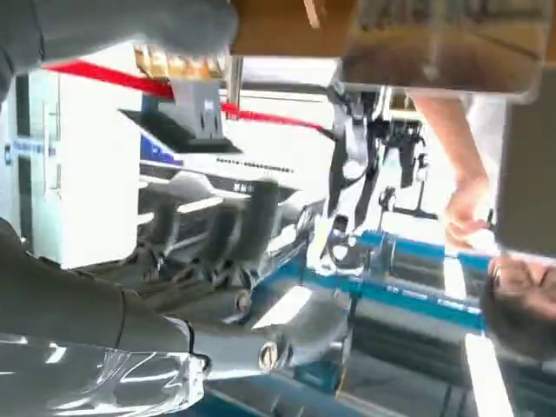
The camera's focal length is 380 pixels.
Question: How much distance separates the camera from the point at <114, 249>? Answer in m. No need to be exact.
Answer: ~3.74 m

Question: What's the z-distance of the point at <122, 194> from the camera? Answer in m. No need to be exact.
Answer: ~3.73 m

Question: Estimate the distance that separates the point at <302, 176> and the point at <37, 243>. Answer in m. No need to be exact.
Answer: ~5.49 m

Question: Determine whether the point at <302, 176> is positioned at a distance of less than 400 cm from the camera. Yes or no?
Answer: no

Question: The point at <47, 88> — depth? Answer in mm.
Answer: ~2921 mm

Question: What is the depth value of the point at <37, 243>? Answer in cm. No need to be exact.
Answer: ~330 cm

